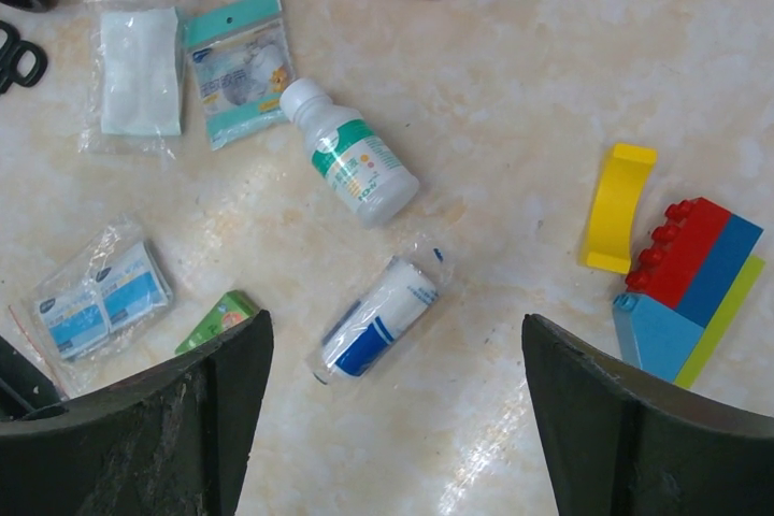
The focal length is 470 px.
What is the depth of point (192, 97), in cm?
33.8
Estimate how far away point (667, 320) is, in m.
0.261
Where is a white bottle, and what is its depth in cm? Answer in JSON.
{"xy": [366, 174], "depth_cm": 27.3}
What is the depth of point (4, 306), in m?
0.353
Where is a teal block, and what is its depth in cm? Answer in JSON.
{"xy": [660, 335], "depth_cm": 26.1}
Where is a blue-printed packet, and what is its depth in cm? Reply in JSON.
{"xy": [235, 37], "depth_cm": 33.2}
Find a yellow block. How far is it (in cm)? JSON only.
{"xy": [628, 161], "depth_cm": 27.4}
